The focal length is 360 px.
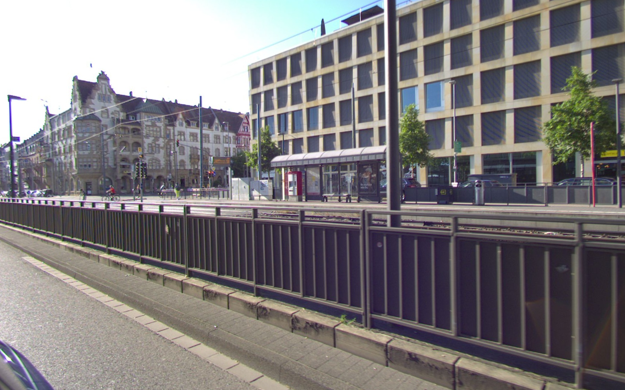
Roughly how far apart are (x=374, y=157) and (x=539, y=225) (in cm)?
824

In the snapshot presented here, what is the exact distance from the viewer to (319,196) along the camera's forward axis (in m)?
22.8

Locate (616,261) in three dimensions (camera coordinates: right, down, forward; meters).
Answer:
(3.76, 0.80, 4.52)

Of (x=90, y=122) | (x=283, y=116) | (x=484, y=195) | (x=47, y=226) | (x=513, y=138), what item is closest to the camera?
(x=47, y=226)

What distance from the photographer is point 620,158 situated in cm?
2722

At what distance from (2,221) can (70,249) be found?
8665mm

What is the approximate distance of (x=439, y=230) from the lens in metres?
11.1

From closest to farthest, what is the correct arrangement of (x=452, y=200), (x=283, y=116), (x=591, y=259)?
(x=591, y=259) → (x=452, y=200) → (x=283, y=116)

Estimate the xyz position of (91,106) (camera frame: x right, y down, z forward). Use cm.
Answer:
(-4558, -1782, 7395)

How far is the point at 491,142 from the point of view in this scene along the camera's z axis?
108 ft

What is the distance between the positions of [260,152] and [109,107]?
52.5 meters

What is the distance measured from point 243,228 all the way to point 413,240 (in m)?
4.53

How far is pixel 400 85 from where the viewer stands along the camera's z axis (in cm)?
291

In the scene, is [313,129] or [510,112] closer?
[510,112]

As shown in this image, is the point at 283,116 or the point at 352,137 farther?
the point at 283,116

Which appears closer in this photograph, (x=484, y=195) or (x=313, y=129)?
(x=484, y=195)

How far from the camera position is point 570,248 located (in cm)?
532

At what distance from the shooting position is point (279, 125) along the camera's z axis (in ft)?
168

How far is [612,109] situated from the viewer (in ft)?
76.4

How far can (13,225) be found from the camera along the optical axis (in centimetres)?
1205

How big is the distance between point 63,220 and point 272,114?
4456cm

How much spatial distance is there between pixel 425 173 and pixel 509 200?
21.5m

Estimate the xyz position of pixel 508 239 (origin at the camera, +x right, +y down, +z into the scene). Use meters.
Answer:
(5.03, 1.10, 9.36)
